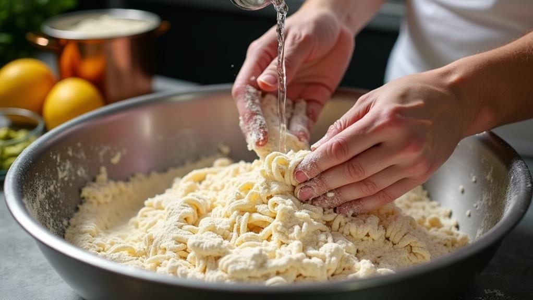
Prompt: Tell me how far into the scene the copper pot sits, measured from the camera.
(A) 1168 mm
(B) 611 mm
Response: A

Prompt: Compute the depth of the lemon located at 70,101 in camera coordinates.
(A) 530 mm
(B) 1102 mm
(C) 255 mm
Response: B

